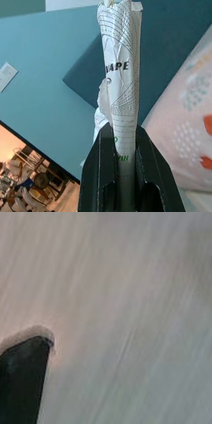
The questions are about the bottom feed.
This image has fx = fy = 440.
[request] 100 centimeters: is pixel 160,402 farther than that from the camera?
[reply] Nope.
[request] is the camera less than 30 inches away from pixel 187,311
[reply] Yep.
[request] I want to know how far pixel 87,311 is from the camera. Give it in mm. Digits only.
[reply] 607
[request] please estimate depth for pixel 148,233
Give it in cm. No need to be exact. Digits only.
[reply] 54
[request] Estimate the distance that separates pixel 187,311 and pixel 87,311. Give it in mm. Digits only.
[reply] 152
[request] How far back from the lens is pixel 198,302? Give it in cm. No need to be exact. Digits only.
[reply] 51
